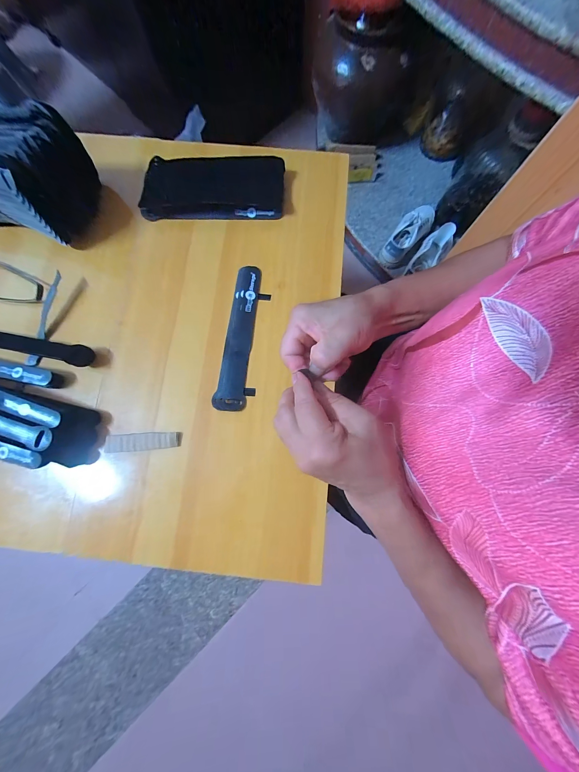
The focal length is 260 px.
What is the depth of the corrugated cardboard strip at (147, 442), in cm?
32.1
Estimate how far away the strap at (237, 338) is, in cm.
34.6
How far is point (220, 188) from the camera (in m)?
0.380
